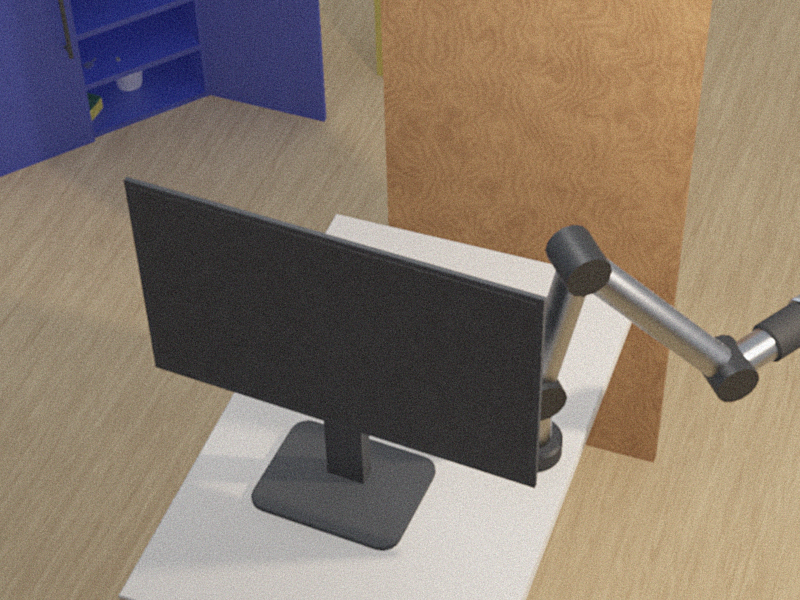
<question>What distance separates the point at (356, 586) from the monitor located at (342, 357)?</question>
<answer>1 foot.</answer>
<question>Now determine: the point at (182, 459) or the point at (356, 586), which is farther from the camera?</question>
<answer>The point at (182, 459).</answer>
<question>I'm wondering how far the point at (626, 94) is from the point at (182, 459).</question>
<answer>4 feet.</answer>
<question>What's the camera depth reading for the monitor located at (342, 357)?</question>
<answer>8 feet.</answer>
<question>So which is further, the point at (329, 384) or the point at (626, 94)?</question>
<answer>The point at (626, 94).</answer>
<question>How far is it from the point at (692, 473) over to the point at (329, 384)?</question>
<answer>4 feet.</answer>
